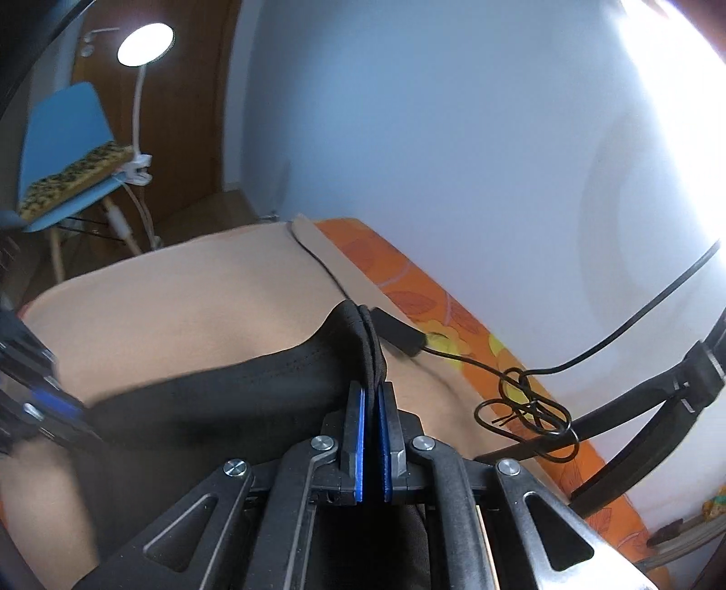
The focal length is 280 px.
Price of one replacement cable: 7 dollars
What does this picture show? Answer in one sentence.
A gripper holds a piece of dark fabric above a table, with a cable, a chair and a lit lamp also in view.

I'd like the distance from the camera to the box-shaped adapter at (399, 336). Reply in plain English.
Roughly 25.2 cm.

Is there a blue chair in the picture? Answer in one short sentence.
Yes, there is a blue chair.

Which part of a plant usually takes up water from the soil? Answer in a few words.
The roots

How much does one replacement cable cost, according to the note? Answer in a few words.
7 dollars

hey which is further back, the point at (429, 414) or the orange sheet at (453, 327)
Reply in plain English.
Farther: the orange sheet at (453, 327)

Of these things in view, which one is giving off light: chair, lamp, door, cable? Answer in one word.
Lamp

